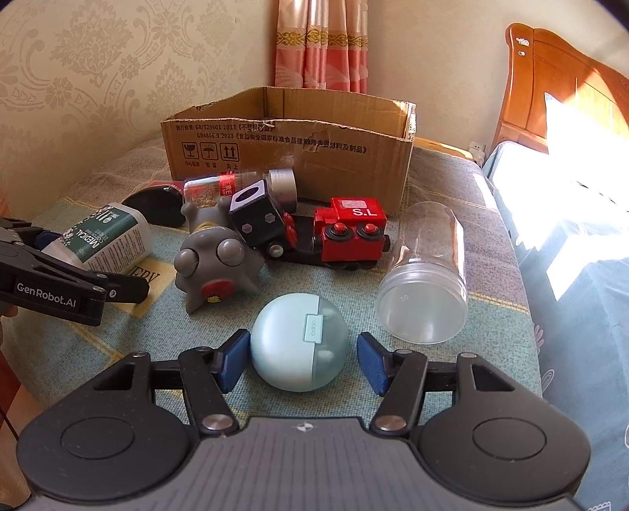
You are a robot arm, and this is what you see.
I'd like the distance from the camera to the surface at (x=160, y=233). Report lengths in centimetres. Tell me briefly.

The distance from the camera to the surface at (x=160, y=233) is 24.1cm.

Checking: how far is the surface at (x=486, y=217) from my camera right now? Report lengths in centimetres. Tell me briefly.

Seen from the camera, the surface at (x=486, y=217) lies at a depth of 27.7cm.

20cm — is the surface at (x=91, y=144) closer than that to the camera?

no

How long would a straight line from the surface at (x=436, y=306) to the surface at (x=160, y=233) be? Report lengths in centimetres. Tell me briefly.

From the surface at (x=436, y=306) to the surface at (x=160, y=233) it is 22.8cm.

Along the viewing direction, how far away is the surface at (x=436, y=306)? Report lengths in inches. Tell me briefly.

Measured from the camera, the surface at (x=436, y=306) is 5.6in away.

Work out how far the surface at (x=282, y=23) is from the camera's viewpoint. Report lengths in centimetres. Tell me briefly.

Along the camera's viewing axis, the surface at (x=282, y=23) is 67.1cm out.

